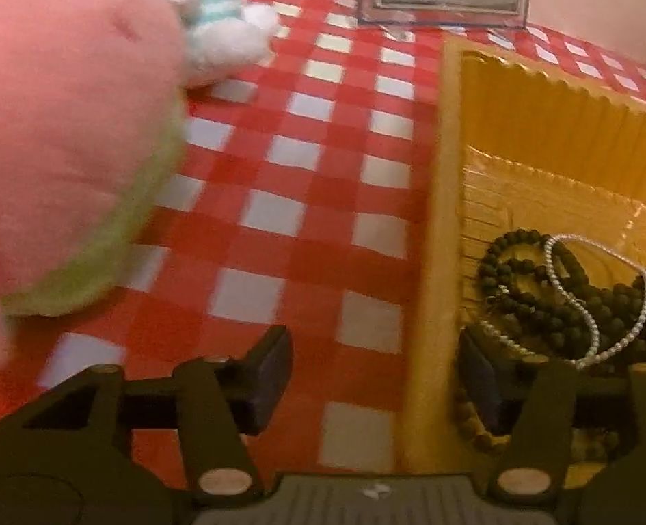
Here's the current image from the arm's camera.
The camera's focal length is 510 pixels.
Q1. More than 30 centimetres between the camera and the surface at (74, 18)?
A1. no

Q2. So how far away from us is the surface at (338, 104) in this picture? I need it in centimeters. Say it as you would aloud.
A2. thirty-four centimetres

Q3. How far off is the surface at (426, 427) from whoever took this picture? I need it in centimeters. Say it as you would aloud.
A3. thirteen centimetres

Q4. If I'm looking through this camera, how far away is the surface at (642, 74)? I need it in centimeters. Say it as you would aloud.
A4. fifty-two centimetres

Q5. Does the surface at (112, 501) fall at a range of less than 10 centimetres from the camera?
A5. yes

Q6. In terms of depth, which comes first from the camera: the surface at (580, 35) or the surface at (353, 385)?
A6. the surface at (353, 385)

